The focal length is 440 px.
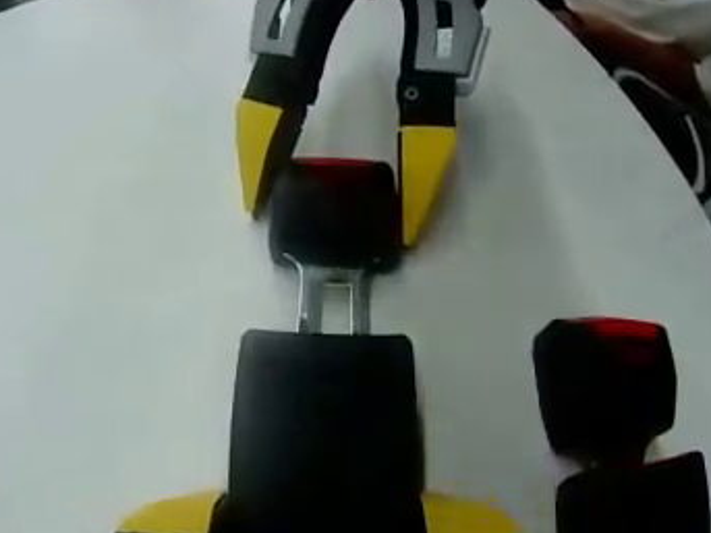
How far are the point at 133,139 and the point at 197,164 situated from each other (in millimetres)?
53

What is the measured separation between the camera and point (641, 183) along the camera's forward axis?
24.6 cm

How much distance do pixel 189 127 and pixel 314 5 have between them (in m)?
0.11

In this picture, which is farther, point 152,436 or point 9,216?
point 9,216

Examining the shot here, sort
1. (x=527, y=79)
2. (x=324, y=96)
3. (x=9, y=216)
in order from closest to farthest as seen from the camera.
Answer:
(x=9, y=216), (x=324, y=96), (x=527, y=79)

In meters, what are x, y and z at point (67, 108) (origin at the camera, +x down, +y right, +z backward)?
(-0.116, -0.200, -0.249)

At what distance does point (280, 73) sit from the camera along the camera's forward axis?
0.18m

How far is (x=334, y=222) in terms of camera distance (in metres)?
0.17

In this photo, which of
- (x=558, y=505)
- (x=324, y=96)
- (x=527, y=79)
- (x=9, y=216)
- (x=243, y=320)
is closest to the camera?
(x=558, y=505)

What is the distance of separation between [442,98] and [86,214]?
17.5cm

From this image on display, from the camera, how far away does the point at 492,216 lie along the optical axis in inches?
8.16

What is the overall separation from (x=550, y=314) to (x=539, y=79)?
0.773 feet

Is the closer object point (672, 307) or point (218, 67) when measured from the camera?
point (672, 307)

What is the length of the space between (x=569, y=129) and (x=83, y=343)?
0.31 meters

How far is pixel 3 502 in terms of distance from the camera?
101 millimetres

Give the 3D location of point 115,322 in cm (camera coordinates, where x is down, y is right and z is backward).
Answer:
(2.1, -9.4, -15.3)

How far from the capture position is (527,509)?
0.12 metres

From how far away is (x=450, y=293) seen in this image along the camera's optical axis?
17.6cm

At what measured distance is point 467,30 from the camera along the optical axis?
0.16m

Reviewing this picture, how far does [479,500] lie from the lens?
12.6 cm

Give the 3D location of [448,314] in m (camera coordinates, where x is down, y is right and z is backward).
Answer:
(0.019, 0.037, -0.170)

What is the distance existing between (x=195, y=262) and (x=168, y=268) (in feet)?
0.04

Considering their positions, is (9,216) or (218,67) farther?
(218,67)
